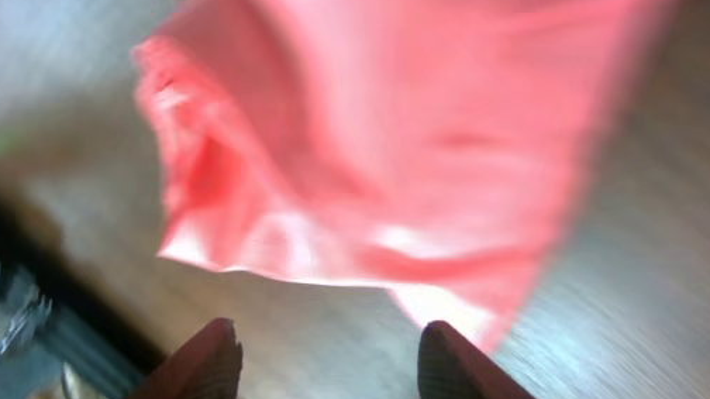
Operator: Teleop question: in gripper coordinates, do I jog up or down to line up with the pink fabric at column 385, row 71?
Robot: up
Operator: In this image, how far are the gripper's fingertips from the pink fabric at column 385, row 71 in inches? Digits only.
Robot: 5.7
